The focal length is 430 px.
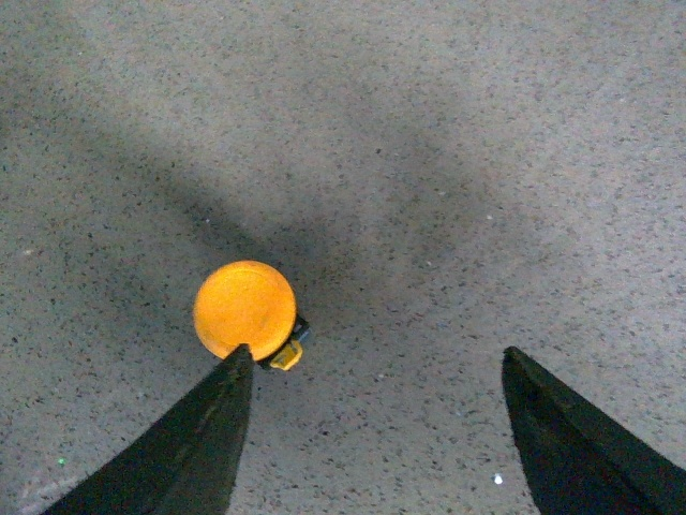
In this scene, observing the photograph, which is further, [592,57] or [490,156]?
[592,57]

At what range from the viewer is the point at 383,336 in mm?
231

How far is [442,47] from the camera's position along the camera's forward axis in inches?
11.37

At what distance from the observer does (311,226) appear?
0.25 meters

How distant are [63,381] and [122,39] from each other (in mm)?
229

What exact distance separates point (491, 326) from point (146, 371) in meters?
0.19

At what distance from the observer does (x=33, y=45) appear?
0.29m

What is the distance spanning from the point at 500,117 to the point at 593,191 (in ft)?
0.24

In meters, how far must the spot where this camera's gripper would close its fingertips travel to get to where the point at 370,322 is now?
0.13

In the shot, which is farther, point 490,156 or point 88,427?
point 490,156

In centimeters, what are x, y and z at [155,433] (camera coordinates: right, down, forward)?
(-3.0, 2.8, 6.9)

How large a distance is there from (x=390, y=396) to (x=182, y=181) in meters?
0.17

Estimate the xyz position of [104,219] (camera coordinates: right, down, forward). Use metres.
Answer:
(-0.143, -0.026, 0.254)

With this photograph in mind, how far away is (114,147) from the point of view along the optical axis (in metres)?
0.27

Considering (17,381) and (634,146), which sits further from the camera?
(634,146)

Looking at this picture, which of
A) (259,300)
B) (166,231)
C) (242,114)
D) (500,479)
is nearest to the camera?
(259,300)

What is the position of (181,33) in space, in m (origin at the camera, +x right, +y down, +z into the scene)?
(-0.112, -0.159, 0.294)

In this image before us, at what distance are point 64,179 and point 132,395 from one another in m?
0.14

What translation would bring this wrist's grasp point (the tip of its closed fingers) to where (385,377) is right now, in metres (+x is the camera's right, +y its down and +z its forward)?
(0.014, 0.038, 0.125)

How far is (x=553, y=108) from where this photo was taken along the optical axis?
0.897 ft

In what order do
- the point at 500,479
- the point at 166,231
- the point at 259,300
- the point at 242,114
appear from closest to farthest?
1. the point at 259,300
2. the point at 500,479
3. the point at 166,231
4. the point at 242,114

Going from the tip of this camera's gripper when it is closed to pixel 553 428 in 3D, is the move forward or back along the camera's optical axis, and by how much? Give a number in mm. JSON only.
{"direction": "back", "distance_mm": 22}

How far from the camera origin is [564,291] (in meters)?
0.24

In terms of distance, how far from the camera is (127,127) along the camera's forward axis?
272mm

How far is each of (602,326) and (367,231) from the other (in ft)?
0.46

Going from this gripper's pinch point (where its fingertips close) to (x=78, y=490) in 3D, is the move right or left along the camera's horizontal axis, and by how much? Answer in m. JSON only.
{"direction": "left", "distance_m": 0.044}

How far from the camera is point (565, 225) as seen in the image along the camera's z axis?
249 millimetres
